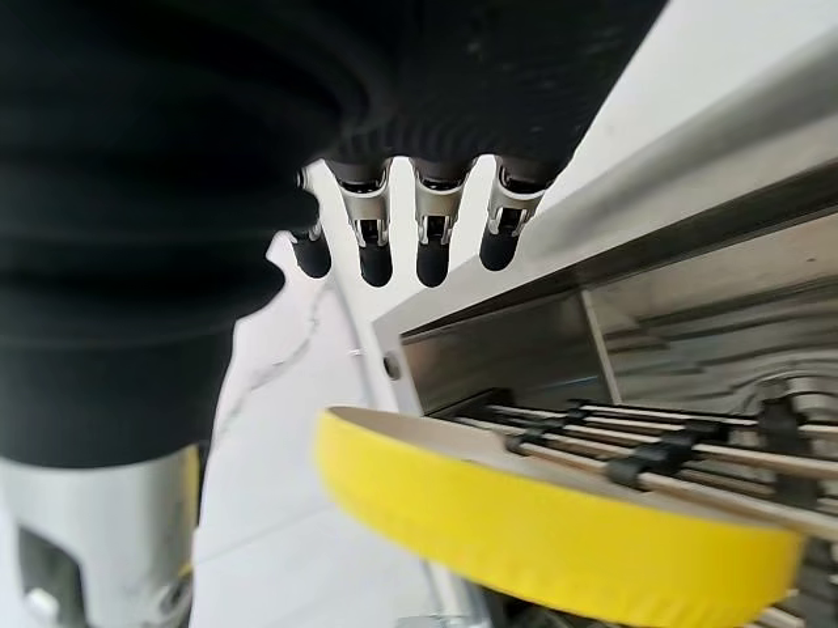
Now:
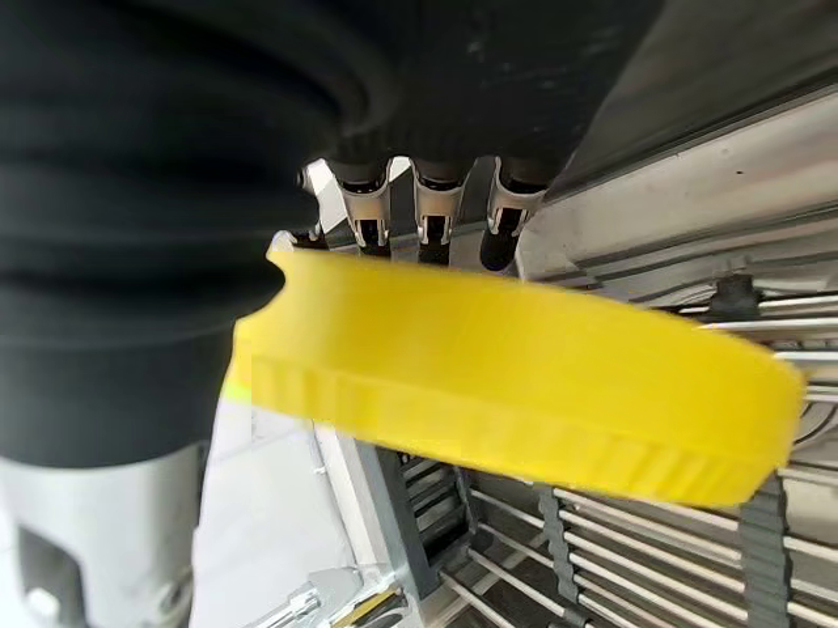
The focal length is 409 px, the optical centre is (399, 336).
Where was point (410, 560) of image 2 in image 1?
[493, 620]
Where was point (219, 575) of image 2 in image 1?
[322, 611]
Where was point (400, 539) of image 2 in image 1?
[482, 598]
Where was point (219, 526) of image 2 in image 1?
[323, 566]
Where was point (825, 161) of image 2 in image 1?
out of view
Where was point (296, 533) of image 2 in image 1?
[388, 578]
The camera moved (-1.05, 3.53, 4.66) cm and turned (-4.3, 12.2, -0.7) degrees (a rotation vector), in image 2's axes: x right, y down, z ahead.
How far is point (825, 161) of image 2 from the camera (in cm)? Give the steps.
Match in image 1: out of view, so can't triangulate
Depth by eye ≈ 20.0 cm
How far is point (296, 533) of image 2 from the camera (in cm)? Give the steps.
Match in image 1: (388, 578)
Lens distortion: small
With the camera's turn undone = (388, 578) rotated by (4.3, -12.2, 0.7) degrees = (298, 544)
Parallax in y = 544 - 533 = 11 px
Pixels from centre = 544 - 336 = 208 px
Depth = (focal length × move down - pixels from centre × move ahead) / parallax = (409 × 3.53 - 208 × 4.66) / 11 = (1443.77 - 969.28) / 11 = 474.49 / 11 = 43.1 cm
